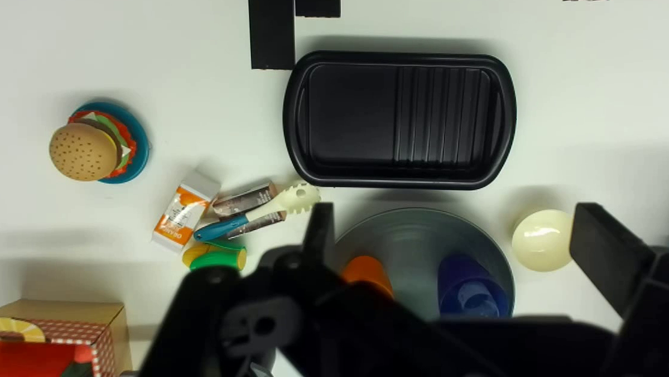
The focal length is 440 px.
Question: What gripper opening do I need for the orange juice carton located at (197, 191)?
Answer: Approx. 3.7 centimeters.

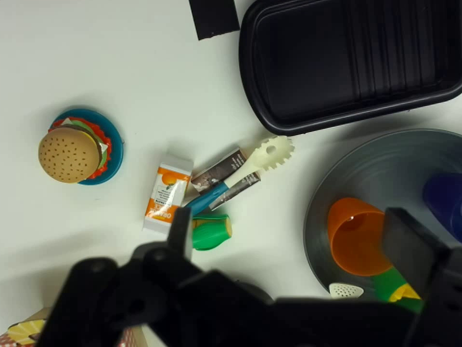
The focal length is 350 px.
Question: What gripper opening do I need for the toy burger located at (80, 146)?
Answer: Approx. 9.2 centimeters.

